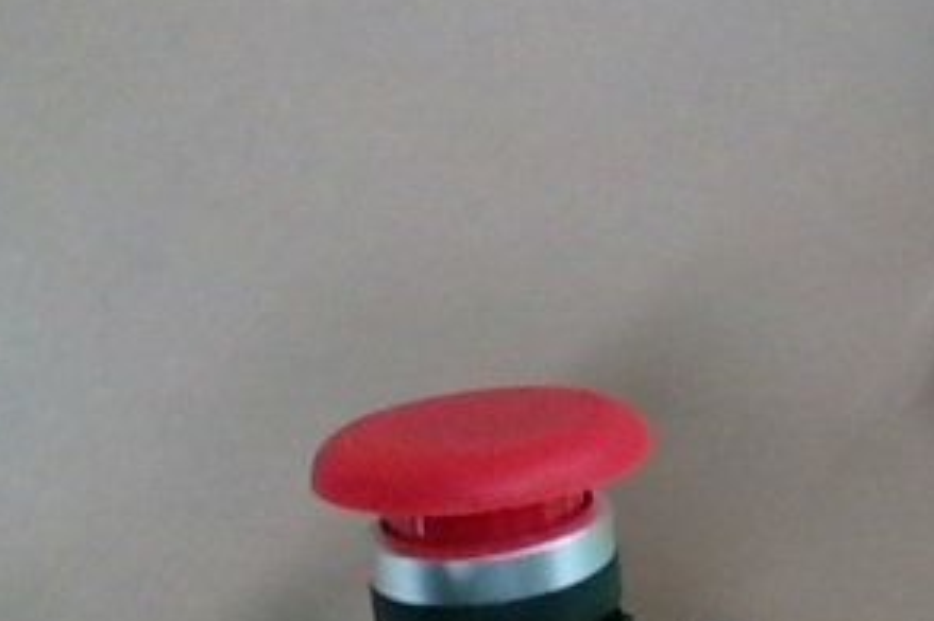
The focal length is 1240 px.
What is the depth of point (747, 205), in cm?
39.4
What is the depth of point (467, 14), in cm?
37.7
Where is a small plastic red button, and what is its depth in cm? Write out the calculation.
Location: (473, 472)
Opposite edges: (313, 486), (640, 456)
Size in the image = √((640 − 313)² + (486 − 456)²) = 328 px
Physical size ≈ 3.8 cm
Distance from the camera = focal length × physical size / size in the image = 1240 × 3.8 / 328 = 14.4 cm
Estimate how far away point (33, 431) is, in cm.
40.2
